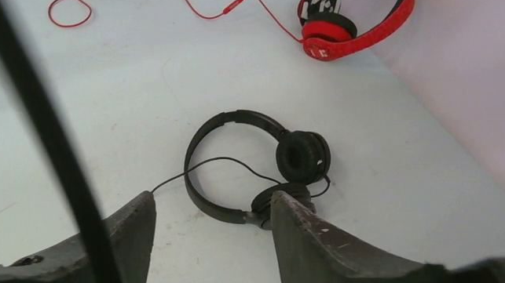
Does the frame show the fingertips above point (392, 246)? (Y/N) Y.
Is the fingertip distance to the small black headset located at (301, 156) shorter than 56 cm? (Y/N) Y.
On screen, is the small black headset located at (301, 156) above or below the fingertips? Above.
